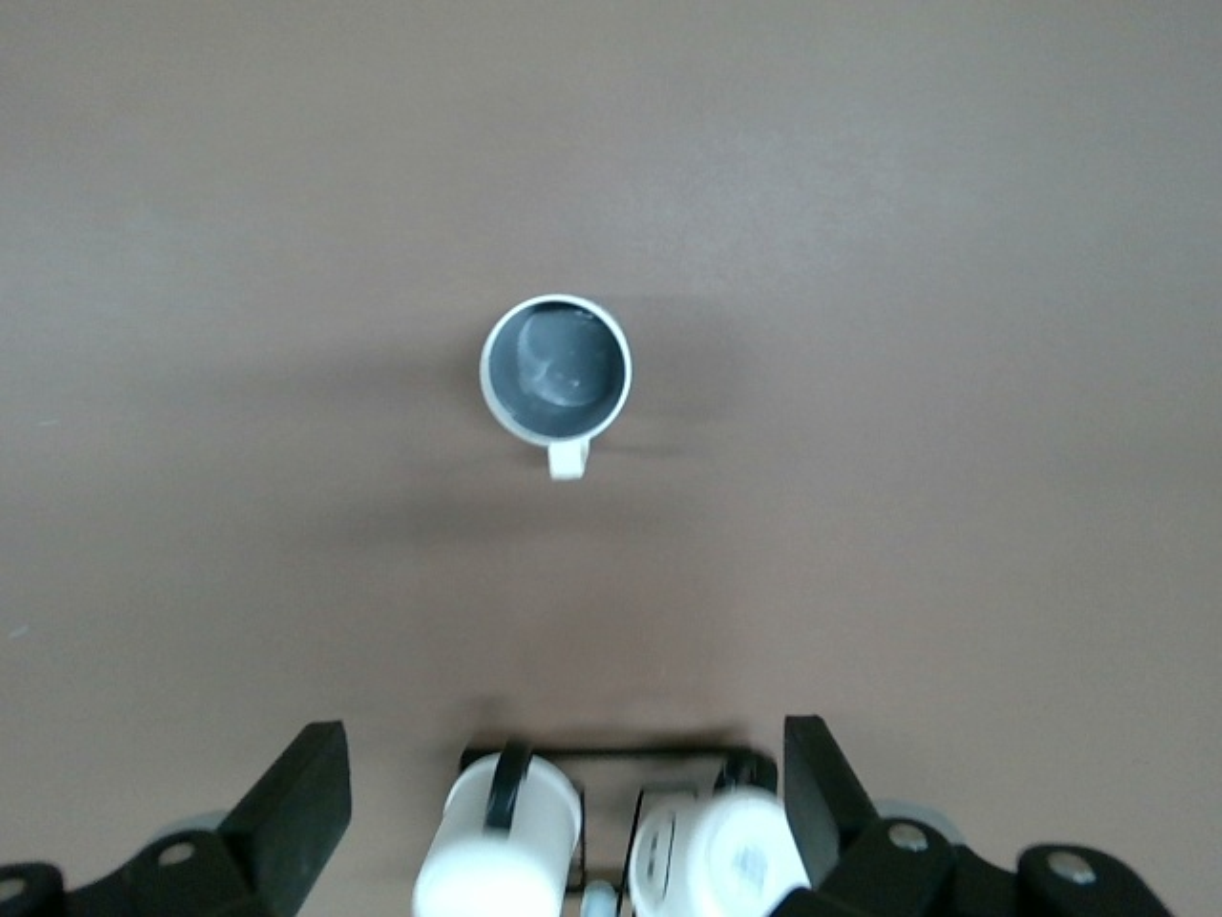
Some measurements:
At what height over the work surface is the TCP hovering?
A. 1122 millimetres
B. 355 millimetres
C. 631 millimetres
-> B
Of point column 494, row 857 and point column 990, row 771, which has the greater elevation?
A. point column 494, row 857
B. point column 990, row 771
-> A
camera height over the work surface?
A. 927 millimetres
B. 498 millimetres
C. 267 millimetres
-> B
